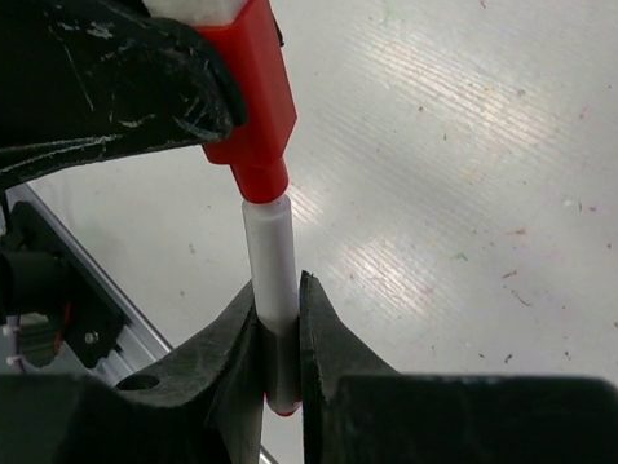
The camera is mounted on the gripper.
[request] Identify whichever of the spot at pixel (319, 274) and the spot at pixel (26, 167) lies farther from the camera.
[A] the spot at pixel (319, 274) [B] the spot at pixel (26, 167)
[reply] A
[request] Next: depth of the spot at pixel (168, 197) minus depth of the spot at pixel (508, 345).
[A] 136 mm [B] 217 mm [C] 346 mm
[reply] A
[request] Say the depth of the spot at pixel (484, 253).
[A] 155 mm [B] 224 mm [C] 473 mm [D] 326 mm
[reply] D
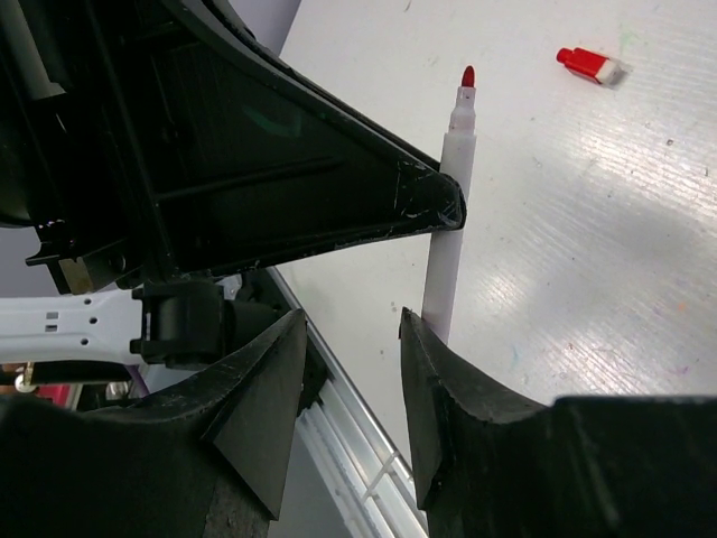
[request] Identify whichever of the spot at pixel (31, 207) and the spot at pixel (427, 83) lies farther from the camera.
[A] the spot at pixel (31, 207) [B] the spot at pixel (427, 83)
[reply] B
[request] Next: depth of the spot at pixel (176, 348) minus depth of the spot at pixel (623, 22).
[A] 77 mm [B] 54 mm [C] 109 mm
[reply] C
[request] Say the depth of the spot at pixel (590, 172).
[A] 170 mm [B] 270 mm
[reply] B
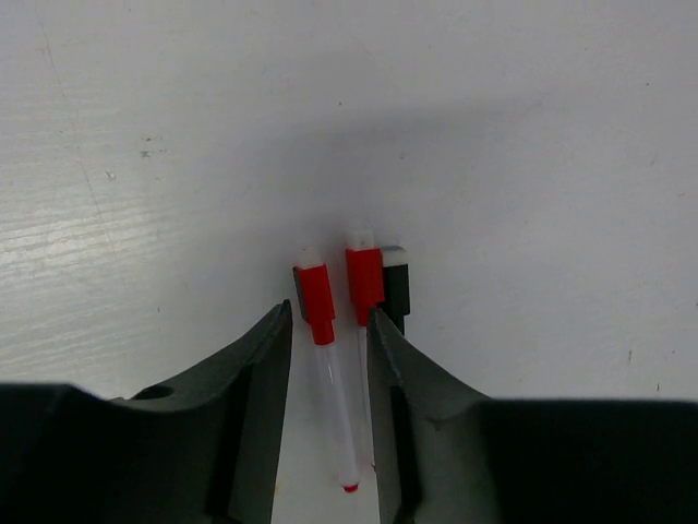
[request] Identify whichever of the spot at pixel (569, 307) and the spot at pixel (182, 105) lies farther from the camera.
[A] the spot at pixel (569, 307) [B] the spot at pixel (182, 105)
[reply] A
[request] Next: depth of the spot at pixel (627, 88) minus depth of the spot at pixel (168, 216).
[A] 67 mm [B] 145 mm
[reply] A
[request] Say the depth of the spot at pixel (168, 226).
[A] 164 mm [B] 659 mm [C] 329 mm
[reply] A
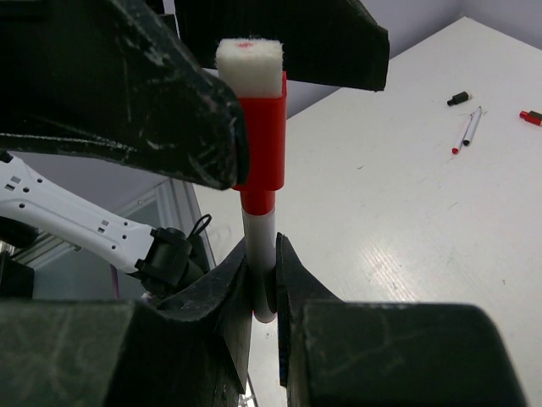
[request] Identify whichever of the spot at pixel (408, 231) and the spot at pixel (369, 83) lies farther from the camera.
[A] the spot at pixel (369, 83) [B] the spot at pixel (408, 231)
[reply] B
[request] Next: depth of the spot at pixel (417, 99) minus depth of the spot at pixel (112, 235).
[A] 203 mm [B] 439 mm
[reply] A
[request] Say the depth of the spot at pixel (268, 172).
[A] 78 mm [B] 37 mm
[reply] A
